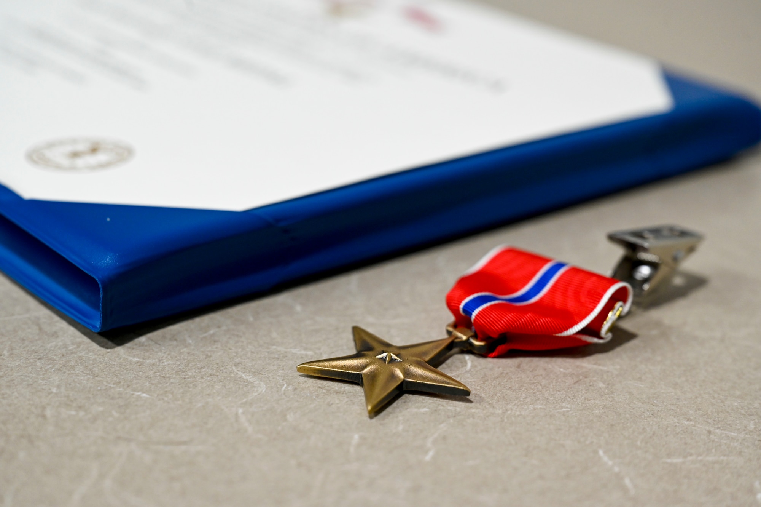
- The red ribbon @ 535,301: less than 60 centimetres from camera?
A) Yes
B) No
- A) Yes
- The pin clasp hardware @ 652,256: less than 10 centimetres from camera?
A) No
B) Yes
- A) No
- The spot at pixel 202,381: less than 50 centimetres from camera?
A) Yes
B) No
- A) Yes
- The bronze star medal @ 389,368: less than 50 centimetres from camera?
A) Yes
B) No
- A) Yes
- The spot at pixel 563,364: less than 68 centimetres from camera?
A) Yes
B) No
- A) Yes
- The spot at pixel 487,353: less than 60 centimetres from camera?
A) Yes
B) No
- A) Yes
